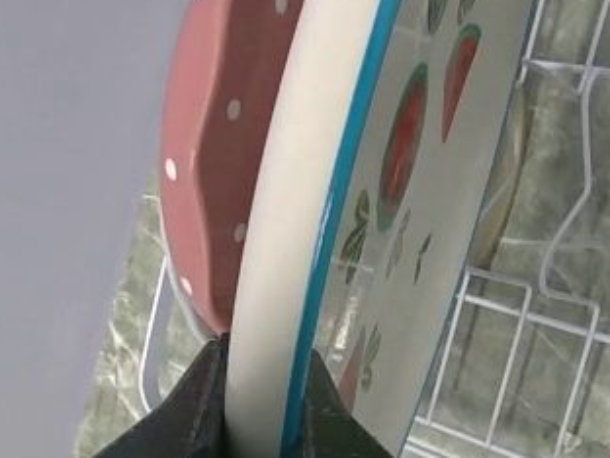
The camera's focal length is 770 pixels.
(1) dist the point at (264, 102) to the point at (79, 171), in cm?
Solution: 23.5 cm
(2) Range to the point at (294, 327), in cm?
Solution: 10.3 cm
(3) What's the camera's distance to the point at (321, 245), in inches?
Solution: 4.0 in
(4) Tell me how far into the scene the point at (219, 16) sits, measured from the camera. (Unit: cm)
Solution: 21.6 cm
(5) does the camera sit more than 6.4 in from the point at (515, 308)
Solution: yep
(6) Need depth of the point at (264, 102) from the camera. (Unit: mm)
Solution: 245 mm
